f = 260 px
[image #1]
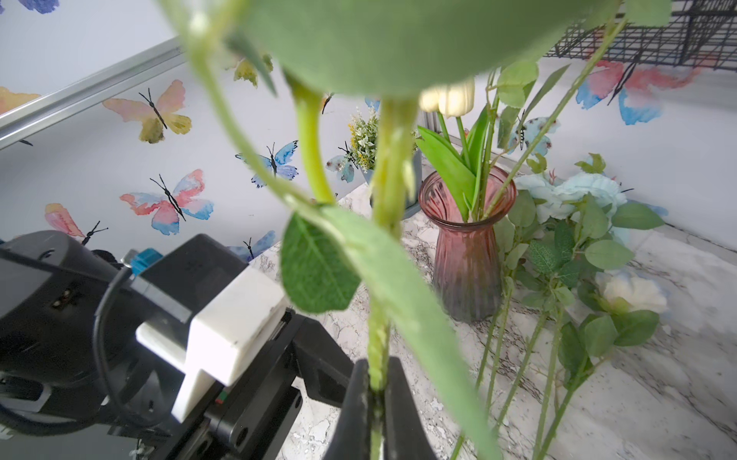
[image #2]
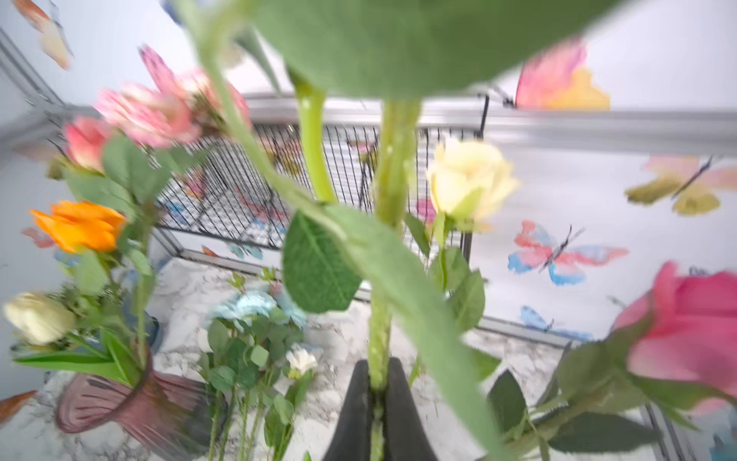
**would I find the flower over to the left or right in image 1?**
right

